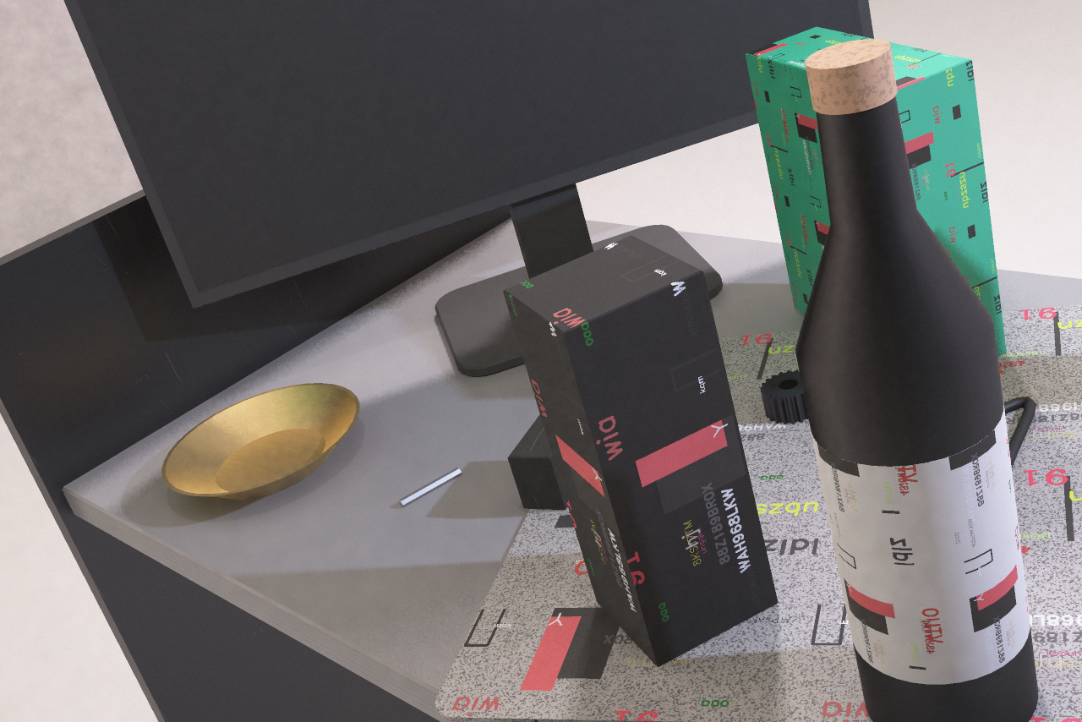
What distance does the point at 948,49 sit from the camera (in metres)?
3.58

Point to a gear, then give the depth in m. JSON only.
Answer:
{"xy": [784, 398], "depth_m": 0.830}

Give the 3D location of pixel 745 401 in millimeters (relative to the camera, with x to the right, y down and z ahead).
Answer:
(136, 27, 876)

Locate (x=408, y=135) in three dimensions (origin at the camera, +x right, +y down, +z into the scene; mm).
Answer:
(-101, -172, 1008)

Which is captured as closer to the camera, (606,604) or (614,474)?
(614,474)

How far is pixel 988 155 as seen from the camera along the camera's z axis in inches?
113.29

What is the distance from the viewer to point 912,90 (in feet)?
2.46

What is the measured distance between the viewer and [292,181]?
100.3 centimetres

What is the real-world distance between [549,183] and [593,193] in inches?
90.10

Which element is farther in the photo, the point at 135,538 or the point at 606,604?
the point at 135,538

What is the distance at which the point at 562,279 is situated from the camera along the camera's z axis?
2.081ft

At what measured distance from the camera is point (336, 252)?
1033mm

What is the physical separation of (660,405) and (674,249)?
1.673 feet

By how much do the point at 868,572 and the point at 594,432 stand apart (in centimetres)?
13.8

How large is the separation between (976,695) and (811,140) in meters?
0.41

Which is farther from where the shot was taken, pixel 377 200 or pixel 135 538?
pixel 377 200

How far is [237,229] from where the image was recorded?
3.310ft

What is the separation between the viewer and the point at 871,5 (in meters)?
4.17
